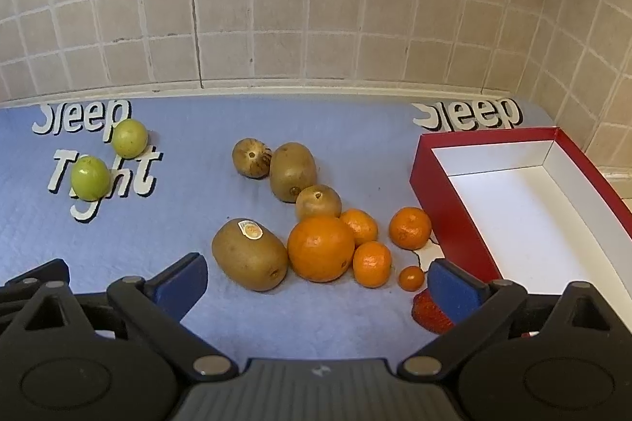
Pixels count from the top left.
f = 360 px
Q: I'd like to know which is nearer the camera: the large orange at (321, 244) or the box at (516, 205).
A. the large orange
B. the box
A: A
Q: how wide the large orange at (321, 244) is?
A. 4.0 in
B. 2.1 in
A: B
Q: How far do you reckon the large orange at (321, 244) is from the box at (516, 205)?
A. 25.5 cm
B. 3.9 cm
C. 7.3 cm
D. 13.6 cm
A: A
